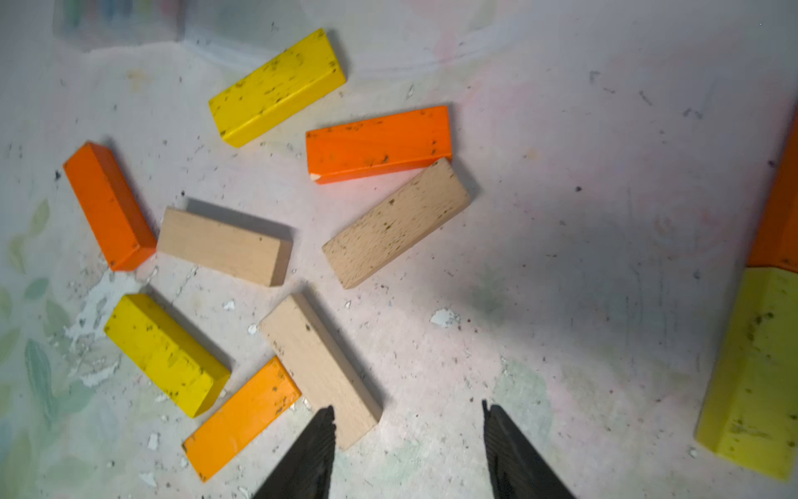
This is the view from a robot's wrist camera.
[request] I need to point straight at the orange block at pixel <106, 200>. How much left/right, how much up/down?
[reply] 21.8 cm to the left; 3.2 cm up
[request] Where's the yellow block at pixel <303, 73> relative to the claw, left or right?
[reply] left
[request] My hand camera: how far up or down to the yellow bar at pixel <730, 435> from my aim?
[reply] 4.2 cm down
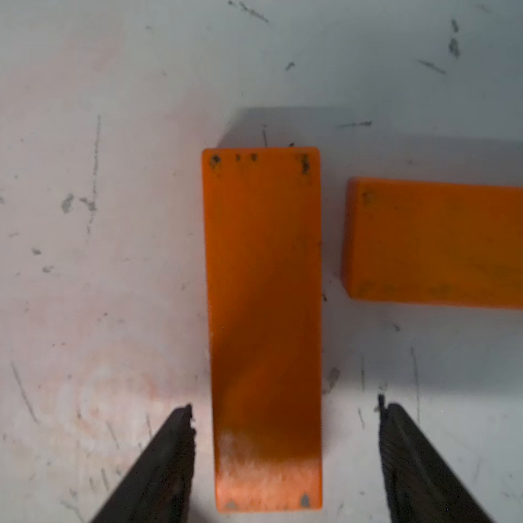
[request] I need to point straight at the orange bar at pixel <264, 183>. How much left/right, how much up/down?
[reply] 0.4 cm to the left; 5.5 cm up
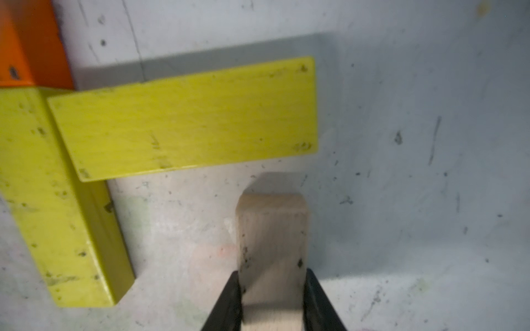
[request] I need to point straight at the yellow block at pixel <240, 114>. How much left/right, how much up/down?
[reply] 1.0 cm to the left; 7.6 cm up
